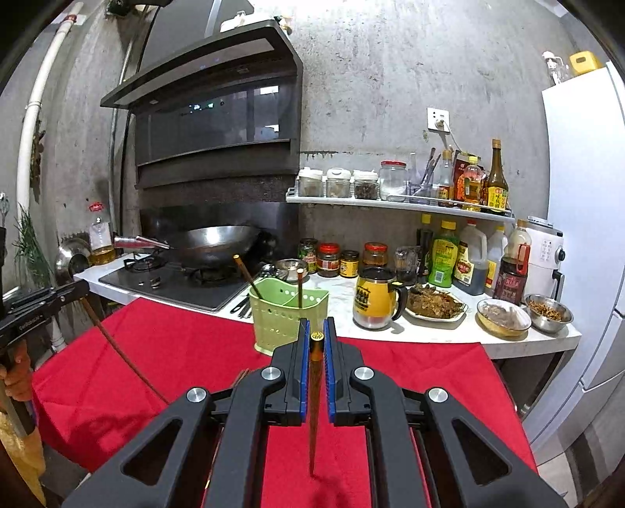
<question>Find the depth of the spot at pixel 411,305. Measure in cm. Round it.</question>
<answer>Approximately 62 centimeters.</answer>
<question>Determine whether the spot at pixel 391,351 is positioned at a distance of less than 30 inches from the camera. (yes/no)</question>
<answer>Yes.</answer>
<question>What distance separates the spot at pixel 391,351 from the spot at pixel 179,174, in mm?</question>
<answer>Approximately 1086 millimeters.</answer>
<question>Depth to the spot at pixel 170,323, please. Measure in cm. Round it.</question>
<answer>Approximately 53 centimeters.</answer>
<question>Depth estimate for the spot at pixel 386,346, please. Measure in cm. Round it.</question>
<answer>Approximately 49 centimeters.</answer>
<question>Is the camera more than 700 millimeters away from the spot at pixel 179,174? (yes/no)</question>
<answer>Yes.</answer>
